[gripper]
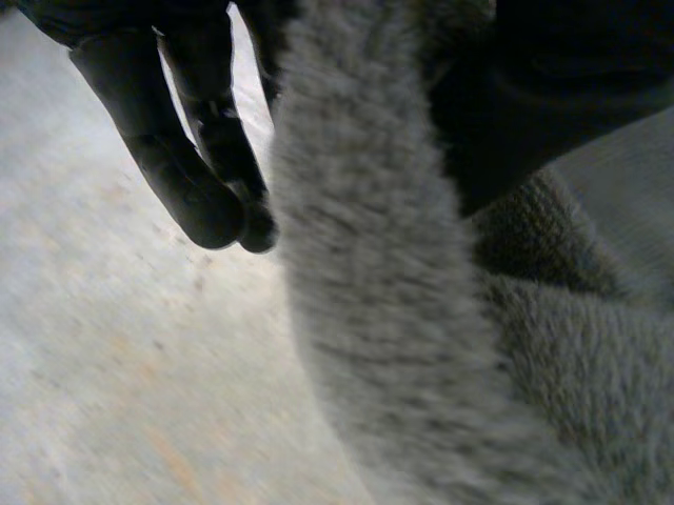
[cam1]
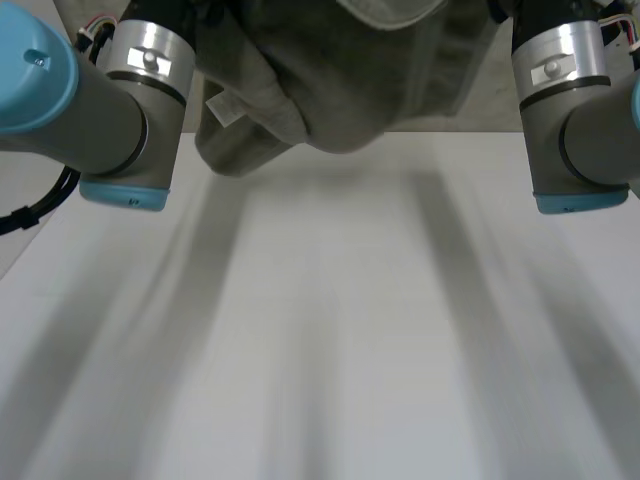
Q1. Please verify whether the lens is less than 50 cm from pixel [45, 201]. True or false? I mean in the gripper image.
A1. False

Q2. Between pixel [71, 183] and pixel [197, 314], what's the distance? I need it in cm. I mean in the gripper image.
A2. Around 37.7 cm

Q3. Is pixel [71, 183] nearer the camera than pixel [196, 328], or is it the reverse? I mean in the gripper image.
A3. Pixel [196, 328]

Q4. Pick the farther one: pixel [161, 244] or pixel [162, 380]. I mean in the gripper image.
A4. Pixel [161, 244]

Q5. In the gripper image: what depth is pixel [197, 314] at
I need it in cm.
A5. Around 59.4 cm

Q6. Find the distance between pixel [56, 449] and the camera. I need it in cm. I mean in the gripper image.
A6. Around 54.0 cm

